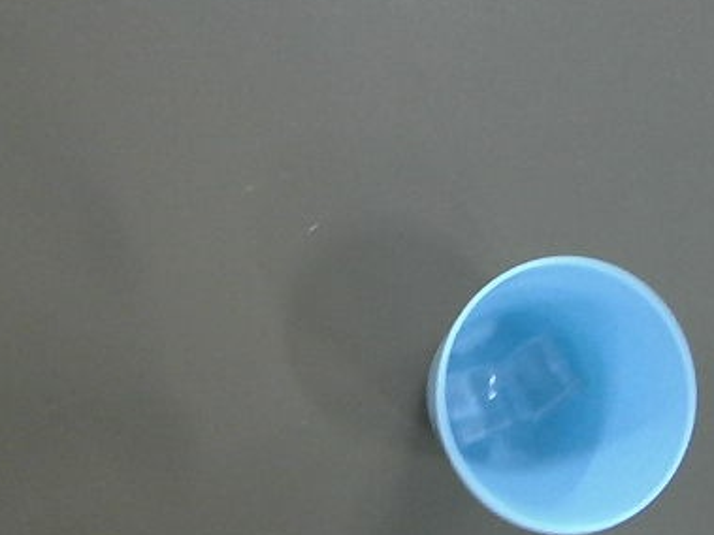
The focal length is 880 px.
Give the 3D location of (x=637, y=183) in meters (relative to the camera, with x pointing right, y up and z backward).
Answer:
(0.112, 0.034, -0.343)

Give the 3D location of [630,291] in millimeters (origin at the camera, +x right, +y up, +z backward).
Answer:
(81, -7, -256)

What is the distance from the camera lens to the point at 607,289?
26.2 centimetres

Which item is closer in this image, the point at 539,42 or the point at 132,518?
the point at 132,518

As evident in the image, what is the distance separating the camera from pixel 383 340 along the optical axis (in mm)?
327

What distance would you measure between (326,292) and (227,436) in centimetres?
6.2

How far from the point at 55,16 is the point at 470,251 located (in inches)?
7.00

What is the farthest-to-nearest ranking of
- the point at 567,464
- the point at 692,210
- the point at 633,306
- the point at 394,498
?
1. the point at 692,210
2. the point at 394,498
3. the point at 567,464
4. the point at 633,306

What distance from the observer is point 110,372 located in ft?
1.04

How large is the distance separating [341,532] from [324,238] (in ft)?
0.35

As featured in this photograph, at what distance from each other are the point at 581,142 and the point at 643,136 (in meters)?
0.03

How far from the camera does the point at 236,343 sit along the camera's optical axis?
323 mm

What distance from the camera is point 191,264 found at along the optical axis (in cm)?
32.5

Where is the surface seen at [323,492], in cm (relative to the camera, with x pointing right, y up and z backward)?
(-1.2, -8.1, -31.8)

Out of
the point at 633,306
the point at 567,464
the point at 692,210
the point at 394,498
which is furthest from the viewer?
the point at 692,210

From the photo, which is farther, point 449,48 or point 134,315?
point 449,48

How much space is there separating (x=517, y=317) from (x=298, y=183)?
0.10m

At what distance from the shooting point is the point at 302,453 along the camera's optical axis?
32.0cm

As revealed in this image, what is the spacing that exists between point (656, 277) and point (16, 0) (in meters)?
0.27

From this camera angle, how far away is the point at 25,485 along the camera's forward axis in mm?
311

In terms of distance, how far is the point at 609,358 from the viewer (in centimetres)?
29.1

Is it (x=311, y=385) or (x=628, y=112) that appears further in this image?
(x=628, y=112)

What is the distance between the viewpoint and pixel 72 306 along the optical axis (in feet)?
1.05
